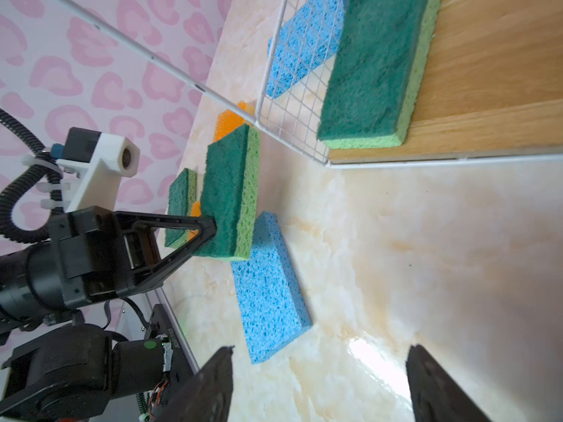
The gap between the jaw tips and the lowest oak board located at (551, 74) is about 16.7 cm.
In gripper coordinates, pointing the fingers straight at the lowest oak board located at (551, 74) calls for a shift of 11.7 cm right and 9.2 cm up.
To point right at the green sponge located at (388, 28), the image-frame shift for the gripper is up.
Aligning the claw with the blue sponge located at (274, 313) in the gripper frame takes 3.7 cm left and 8.3 cm down.
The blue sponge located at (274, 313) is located 13.6 cm from the end effector's fingertips.
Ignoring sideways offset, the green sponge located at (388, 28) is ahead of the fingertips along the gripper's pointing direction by 14.6 cm.
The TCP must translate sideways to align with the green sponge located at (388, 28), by 5.1 cm right.
